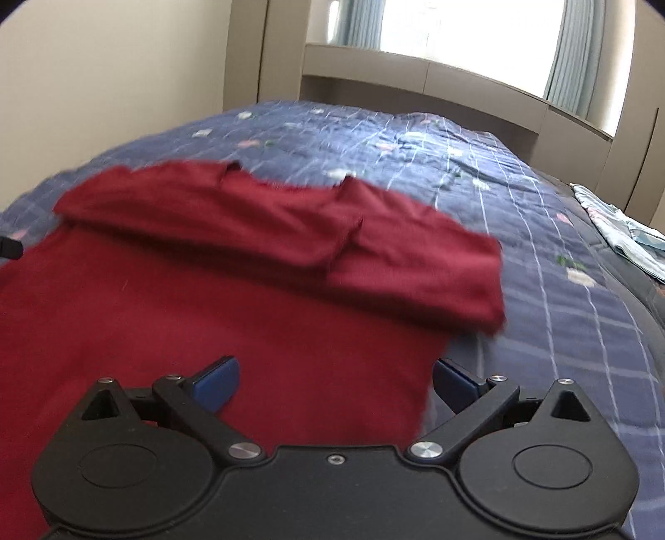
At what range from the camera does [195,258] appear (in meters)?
0.230

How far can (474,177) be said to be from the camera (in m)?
0.534

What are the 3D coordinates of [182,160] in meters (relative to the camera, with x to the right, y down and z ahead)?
(-0.235, -0.188, 0.400)

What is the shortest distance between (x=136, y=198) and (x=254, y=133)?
42.3 cm

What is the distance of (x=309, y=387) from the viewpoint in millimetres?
155

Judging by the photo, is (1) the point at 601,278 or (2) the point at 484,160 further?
(2) the point at 484,160

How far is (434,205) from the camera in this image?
14.92 inches

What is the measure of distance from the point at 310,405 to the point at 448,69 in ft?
5.728

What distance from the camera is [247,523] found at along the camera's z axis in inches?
1.43

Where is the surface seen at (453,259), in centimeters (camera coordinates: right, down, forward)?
(9.5, -2.1, 24.1)

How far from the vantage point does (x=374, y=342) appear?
0.602 ft

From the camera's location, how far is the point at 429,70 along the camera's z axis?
51.38 inches

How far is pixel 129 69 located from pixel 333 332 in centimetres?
161.4

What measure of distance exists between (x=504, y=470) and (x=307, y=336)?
0.146 m

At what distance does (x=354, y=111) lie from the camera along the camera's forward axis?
3.433 ft

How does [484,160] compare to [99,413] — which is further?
[484,160]

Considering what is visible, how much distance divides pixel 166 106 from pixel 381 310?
5.735 feet

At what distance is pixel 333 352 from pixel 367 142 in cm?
61.5

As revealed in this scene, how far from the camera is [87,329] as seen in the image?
15.8 centimetres

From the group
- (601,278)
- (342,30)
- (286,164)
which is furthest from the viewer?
(342,30)

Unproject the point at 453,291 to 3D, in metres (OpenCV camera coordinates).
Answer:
(0.080, 0.005, 0.204)

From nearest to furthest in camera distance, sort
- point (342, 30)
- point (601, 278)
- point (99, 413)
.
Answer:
point (99, 413) < point (601, 278) < point (342, 30)

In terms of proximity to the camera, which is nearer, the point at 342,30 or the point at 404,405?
the point at 404,405
